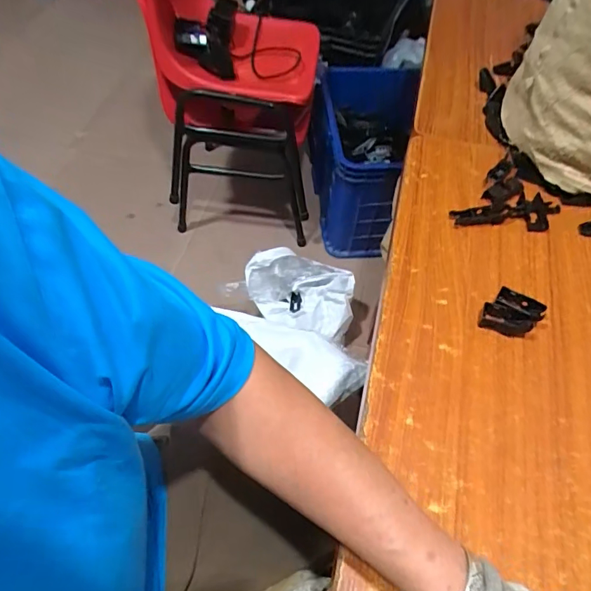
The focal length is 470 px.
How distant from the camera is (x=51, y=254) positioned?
20.3 cm

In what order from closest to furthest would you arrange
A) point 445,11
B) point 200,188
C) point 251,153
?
point 445,11, point 251,153, point 200,188

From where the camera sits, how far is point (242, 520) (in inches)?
17.03

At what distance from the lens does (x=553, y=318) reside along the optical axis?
494mm

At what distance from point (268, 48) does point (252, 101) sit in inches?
10.51

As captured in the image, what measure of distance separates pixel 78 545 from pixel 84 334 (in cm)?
12.6

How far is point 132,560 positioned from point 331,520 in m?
0.13

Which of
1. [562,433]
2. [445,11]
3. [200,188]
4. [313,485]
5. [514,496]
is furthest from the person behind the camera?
[200,188]

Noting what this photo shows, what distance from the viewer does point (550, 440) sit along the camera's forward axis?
41.4 centimetres

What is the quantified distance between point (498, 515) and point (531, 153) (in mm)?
456

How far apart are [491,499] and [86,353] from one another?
0.34 m

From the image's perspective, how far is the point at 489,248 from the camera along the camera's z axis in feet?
1.84

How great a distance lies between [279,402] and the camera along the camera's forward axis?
313mm

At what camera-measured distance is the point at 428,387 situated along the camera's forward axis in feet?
1.44

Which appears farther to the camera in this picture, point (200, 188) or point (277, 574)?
point (200, 188)

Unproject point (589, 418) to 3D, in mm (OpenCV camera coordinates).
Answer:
(279, 118, 430)

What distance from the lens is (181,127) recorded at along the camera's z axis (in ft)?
3.59

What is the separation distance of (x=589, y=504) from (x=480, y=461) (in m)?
0.10

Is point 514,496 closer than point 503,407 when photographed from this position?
Yes

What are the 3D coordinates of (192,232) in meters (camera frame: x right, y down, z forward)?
(-0.298, -0.176, 1.388)

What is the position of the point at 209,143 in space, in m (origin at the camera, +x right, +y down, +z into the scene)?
(-0.199, -0.347, 1.134)

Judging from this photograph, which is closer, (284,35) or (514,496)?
(514,496)

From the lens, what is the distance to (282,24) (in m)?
1.21
